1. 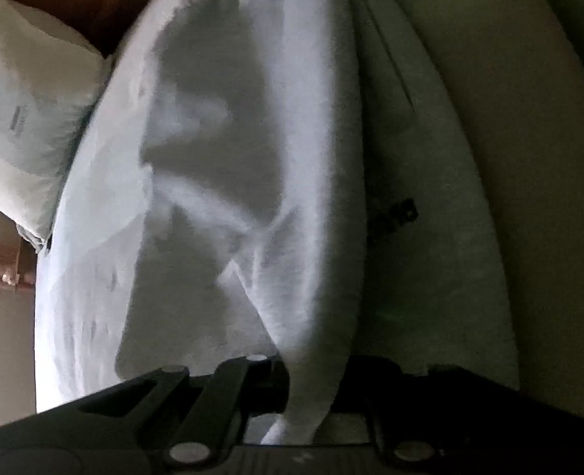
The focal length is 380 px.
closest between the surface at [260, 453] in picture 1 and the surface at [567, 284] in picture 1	surface at [260, 453] in picture 1
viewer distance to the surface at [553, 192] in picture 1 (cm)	10.2
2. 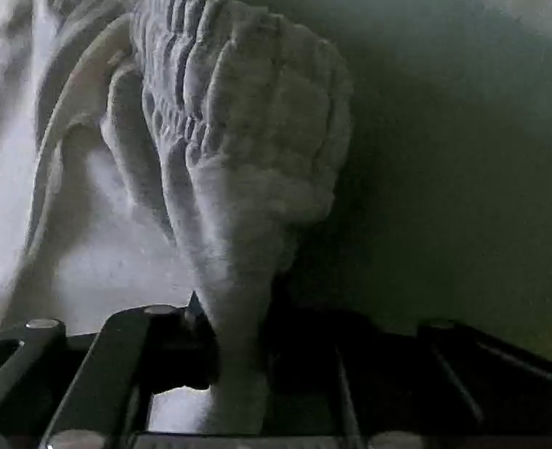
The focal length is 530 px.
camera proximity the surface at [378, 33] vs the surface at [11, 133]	surface at [378, 33]
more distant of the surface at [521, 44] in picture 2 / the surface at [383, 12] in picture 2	surface at [383, 12] in picture 2
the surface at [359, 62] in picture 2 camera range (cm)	17.5
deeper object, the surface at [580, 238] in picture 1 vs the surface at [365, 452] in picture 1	surface at [580, 238] in picture 1
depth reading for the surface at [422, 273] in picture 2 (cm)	15.9
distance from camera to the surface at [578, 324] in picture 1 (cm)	9.0
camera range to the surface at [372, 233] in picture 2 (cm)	17.1
